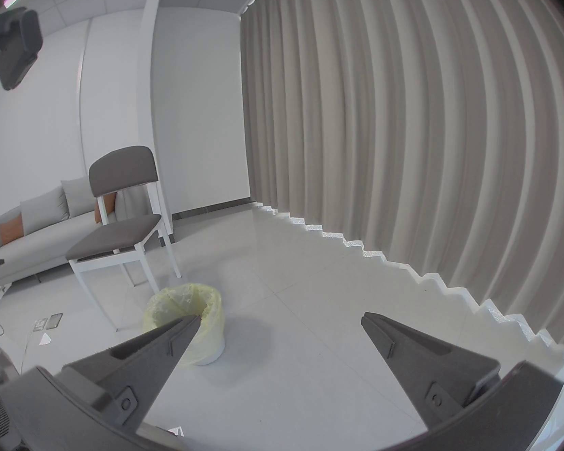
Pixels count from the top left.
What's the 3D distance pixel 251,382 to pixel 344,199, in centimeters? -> 123.9
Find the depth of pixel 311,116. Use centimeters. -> 128.7
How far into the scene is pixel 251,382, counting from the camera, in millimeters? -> 456
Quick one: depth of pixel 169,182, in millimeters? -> 1927
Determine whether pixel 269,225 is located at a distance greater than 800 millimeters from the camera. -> yes
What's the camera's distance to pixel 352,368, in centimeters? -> 48.0
